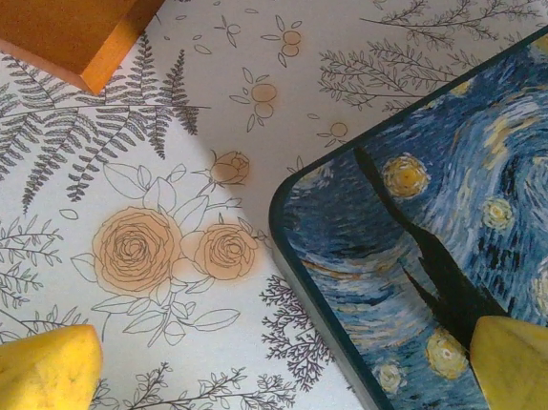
what depth is point (254, 171) at
(in cm)
18.2
please estimate depth for point (100, 336)
(in cm)
16.1
How far from the camera would you say point (289, 140) is, in cm?
18.6
More than 40 centimeters between the camera and point (368, 70)?
No
Estimate how far from the lens point (265, 338) is. (in cm)
16.3
Point (215, 106) is how far from the camera, in cm?
19.0
How far away does point (2, 138) sit from the point where this was shot, in cm?
18.2
